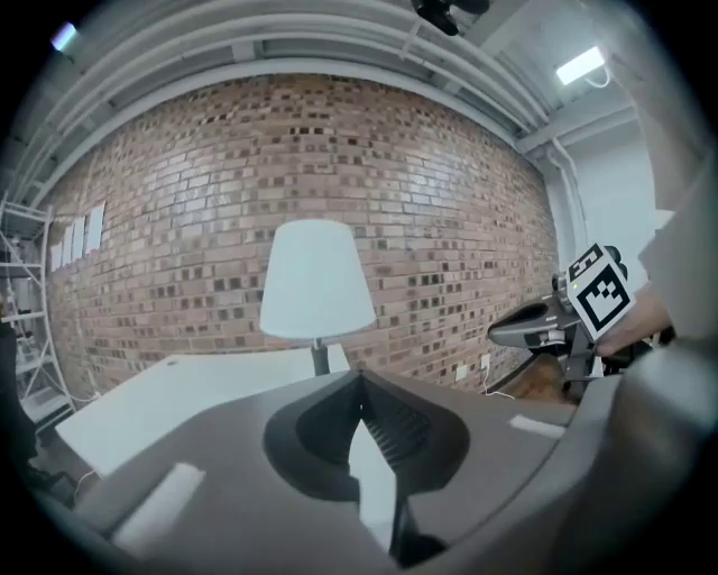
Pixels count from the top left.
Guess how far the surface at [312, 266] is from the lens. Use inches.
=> Estimated at 9.5 in.
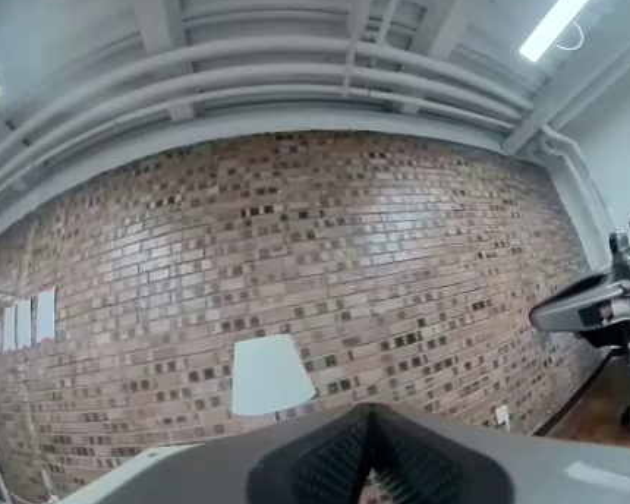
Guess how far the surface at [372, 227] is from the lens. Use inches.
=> Estimated at 46.1 in.
